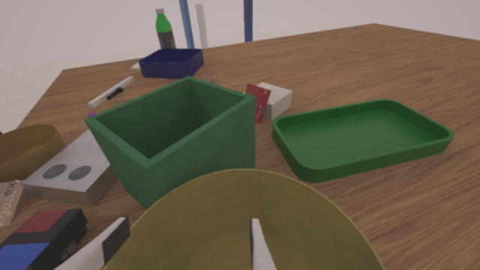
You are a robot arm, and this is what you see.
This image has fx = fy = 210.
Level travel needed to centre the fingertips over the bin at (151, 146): 17 cm
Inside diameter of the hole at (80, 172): 3 cm
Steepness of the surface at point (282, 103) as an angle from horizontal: 89°
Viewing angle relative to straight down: 53°
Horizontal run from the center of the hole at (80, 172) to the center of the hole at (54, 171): 4 cm
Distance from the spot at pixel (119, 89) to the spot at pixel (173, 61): 27 cm
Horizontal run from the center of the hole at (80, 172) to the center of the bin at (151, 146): 16 cm
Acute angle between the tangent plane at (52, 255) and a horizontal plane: 90°
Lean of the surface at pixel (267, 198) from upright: 9°
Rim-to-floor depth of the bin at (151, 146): 12 cm
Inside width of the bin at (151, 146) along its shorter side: 11 cm
